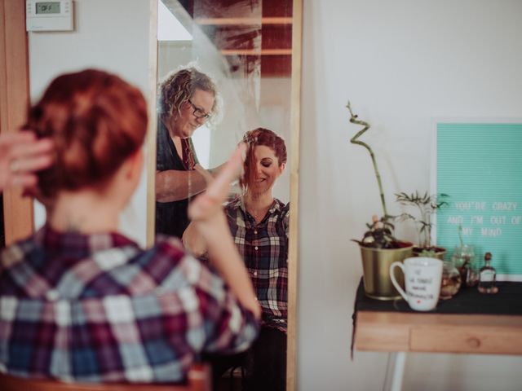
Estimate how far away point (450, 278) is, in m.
1.55
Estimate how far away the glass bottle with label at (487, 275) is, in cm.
164.8
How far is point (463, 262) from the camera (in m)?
1.66
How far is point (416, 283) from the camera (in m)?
1.43
